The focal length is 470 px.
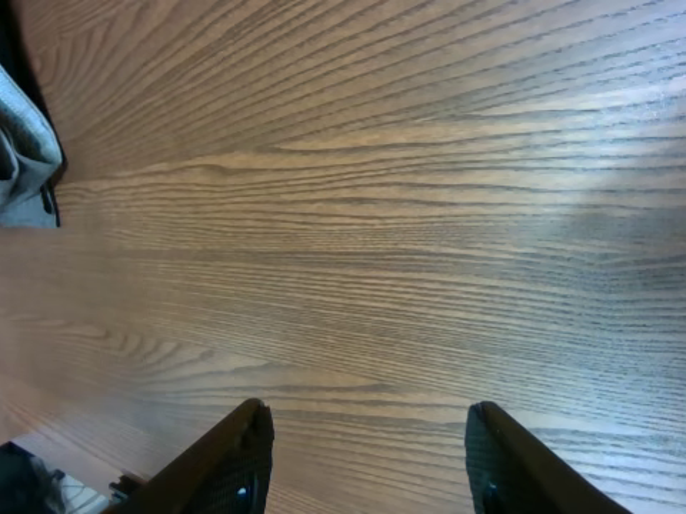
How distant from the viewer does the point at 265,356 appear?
0.372 meters

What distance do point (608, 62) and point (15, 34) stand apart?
0.542 meters

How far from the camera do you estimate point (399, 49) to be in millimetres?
243

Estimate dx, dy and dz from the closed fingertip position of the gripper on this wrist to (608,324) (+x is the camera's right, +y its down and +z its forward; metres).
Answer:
(0.123, -0.002, 0.121)

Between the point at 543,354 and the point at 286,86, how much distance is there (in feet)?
0.719

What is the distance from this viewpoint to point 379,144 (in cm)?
26.4

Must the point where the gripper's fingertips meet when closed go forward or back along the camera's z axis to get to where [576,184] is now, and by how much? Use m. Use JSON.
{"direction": "forward", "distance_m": 0.114}

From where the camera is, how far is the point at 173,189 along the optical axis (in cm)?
38.8

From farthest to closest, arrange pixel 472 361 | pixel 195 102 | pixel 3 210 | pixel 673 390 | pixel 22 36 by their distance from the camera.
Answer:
pixel 3 210
pixel 22 36
pixel 195 102
pixel 472 361
pixel 673 390

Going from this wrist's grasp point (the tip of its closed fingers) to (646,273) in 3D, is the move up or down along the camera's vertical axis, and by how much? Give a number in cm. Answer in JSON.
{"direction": "up", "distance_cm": 2.7}

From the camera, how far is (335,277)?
309mm

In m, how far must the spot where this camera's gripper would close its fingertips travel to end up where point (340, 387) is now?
0.245

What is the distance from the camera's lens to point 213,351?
41.2 cm

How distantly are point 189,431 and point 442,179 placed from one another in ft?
1.235

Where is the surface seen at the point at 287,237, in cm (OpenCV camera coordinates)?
(-3.8, -1.3, 32.4)

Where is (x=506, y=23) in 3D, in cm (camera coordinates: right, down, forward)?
(7.6, -10.8, 20.9)

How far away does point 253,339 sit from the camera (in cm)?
37.5

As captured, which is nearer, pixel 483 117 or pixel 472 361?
pixel 483 117

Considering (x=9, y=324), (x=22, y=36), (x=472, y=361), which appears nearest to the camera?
(x=472, y=361)

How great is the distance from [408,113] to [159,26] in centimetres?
21.9

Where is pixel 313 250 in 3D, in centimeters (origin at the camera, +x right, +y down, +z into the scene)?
(-1.9, -0.4, 31.4)

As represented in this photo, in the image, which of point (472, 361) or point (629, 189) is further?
point (472, 361)

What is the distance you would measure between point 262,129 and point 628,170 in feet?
0.721

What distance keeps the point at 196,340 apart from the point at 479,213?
11.46 inches

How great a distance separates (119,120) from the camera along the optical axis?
0.408 meters

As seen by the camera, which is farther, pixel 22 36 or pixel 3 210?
pixel 3 210

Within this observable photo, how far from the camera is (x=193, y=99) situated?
1.136 feet
